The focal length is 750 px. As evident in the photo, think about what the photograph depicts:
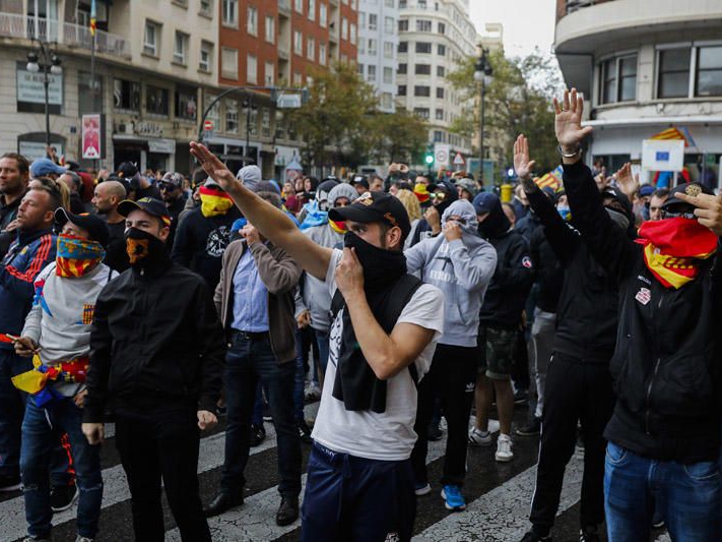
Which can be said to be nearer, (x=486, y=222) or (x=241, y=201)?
(x=241, y=201)

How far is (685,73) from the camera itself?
27659 millimetres

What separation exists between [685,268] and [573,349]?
4.91 ft

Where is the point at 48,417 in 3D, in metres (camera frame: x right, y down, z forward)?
(-1.91, 0.89, 4.57)

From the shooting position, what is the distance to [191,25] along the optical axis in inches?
1616

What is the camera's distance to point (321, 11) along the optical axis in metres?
60.2

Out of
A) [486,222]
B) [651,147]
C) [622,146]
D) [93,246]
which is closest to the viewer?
[93,246]

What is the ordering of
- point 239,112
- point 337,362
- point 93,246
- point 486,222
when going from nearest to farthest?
point 337,362
point 93,246
point 486,222
point 239,112

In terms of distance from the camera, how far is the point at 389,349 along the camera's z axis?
296 centimetres

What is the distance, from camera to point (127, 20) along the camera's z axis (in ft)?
117

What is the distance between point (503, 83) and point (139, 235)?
4114cm

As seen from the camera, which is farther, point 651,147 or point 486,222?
point 651,147

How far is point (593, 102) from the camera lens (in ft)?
104

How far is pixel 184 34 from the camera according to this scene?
40.6 m

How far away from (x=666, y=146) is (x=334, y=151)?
146 feet

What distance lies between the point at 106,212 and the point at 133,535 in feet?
9.70

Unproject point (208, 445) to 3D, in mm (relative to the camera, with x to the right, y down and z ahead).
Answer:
(-1337, 1533, 6555)

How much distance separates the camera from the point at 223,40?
44919mm

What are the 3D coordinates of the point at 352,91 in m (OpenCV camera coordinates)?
(-0.56, -12.37, 51.29)

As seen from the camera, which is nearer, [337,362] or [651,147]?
[337,362]

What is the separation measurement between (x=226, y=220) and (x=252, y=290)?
1707mm

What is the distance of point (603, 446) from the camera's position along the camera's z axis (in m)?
4.70

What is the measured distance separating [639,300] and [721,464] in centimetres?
208
